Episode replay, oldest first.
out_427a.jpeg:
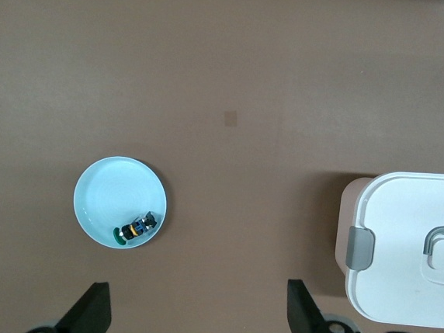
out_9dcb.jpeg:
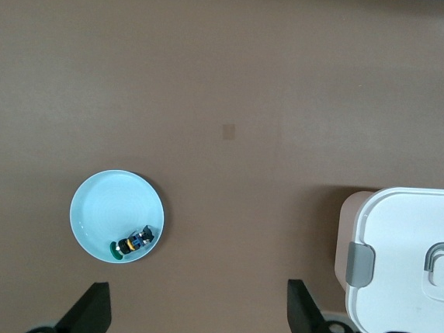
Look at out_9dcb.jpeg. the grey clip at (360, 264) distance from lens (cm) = 44.0
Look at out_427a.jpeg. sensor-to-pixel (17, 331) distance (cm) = 63.2
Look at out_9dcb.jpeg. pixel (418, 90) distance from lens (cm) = 57.6
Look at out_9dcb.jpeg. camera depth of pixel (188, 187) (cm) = 59.2
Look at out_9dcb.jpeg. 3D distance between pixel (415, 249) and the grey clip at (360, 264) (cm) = 8.3
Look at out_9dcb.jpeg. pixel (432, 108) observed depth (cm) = 57.7
